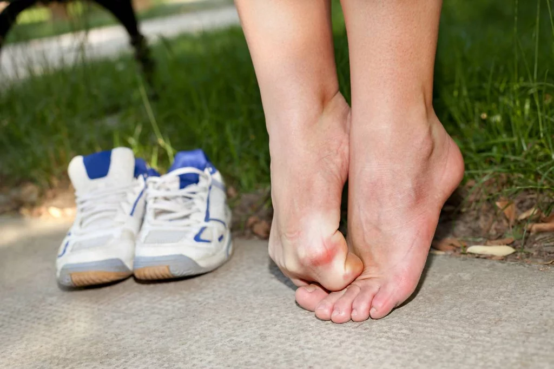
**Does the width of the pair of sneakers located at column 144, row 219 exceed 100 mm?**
Yep.

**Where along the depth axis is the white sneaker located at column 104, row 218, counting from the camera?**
It's roughly 1112 mm from the lens.

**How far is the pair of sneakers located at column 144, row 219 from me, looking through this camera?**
1135 mm.

